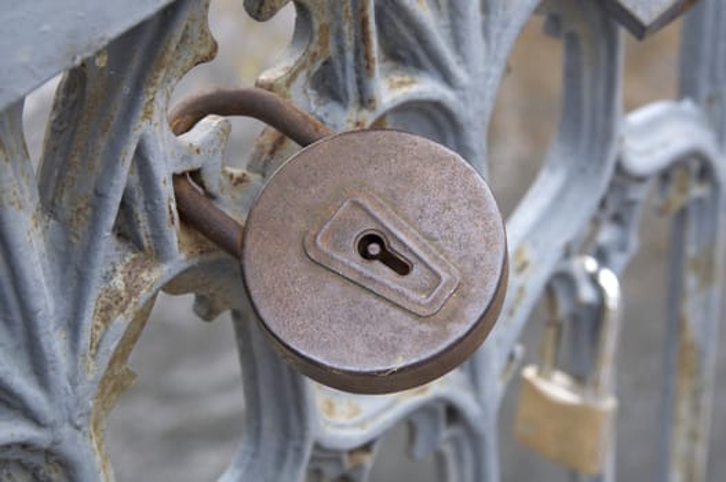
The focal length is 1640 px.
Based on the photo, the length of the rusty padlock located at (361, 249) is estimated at 9.4 cm.
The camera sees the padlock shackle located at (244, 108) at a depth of 43.7 cm.
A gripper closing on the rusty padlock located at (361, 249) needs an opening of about 6.5 cm.
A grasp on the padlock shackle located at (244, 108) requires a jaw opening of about 4.1 cm.
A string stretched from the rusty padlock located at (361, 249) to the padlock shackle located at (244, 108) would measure 5.4 cm.
